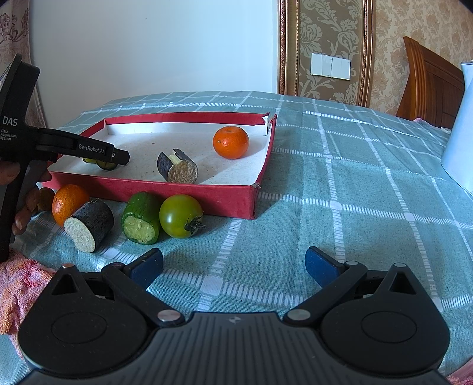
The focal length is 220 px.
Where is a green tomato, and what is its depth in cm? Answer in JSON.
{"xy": [181, 213], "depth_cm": 15.8}
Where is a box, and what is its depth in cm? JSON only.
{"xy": [225, 187], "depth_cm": 17.1}
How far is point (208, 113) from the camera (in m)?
0.324
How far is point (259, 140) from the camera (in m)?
0.304
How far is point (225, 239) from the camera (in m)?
0.168
